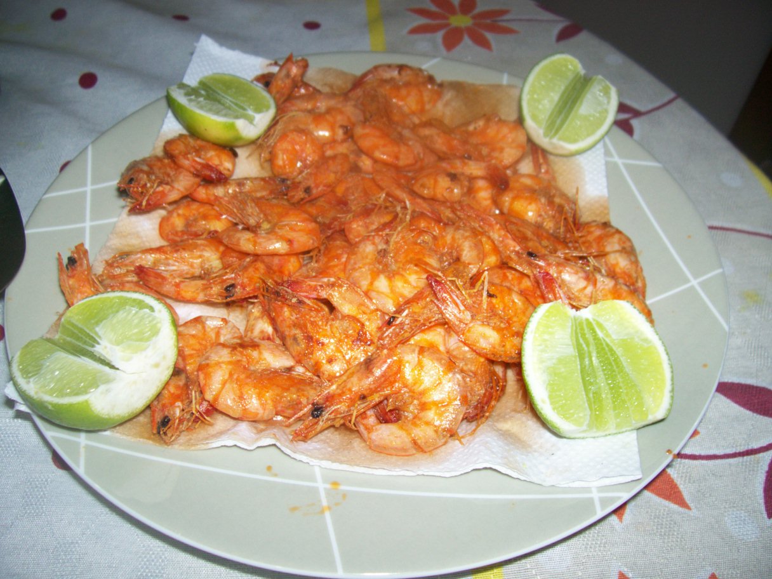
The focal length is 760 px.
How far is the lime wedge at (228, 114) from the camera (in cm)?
34.9
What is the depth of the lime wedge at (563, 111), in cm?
35.4
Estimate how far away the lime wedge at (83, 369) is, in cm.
24.9
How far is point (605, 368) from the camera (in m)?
0.24
